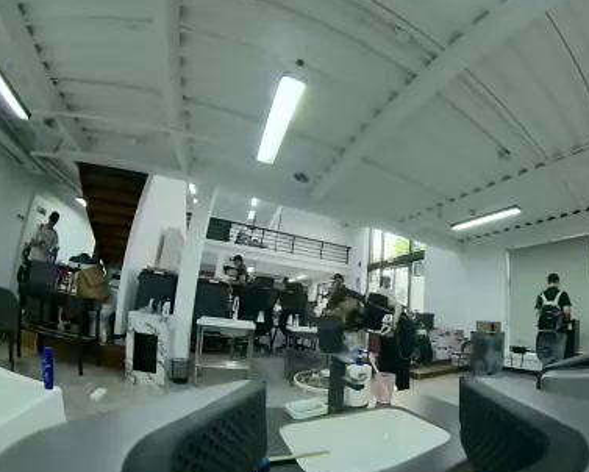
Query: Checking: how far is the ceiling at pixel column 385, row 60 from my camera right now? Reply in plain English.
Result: I'd estimate 1.60 m.
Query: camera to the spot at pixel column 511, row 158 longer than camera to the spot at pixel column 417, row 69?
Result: Yep
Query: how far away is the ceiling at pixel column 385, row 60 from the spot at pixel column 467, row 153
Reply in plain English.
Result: Straight line: 1.52 m.
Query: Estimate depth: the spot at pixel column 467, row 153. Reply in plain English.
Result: Roughly 2.24 m.
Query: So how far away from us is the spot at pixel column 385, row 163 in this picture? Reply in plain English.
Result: 2.89 m from the camera.
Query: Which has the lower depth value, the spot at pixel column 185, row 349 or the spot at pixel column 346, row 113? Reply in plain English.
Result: the spot at pixel column 346, row 113
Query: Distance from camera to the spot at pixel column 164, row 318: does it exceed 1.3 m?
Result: Yep
